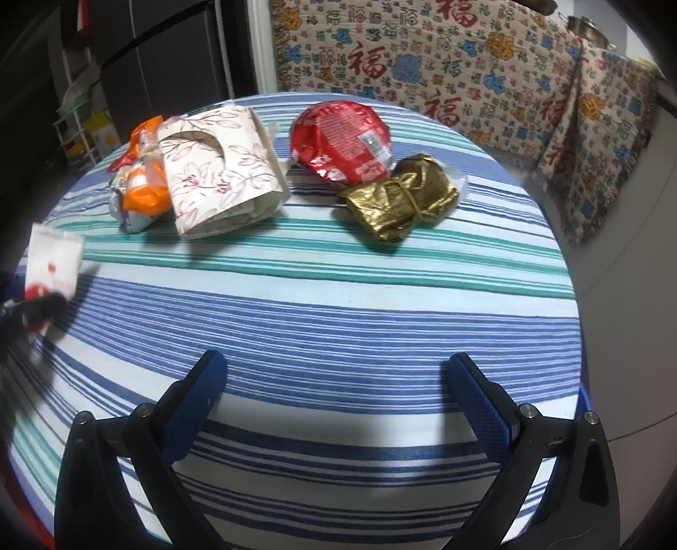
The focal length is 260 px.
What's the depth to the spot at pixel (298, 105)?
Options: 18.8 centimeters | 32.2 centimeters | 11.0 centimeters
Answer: 32.2 centimeters
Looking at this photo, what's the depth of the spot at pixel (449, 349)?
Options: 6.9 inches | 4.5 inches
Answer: 4.5 inches
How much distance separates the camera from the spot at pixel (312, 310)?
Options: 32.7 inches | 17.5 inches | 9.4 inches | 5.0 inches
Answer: 5.0 inches
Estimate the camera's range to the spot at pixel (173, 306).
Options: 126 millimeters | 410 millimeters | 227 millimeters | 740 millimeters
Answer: 126 millimeters
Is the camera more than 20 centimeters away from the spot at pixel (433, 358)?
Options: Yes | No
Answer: No
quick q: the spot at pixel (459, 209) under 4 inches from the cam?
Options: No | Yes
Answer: No
